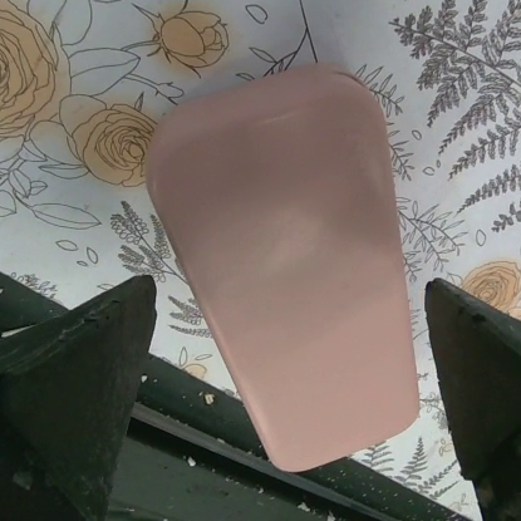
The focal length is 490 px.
Prompt: i need the depth for the pink case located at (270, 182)
Response: The camera is 135 millimeters from the pink case.

Prompt: Find the left/right offset of the pink case relative to the tips of the gripper.
Response: Around 4 millimeters to the left.

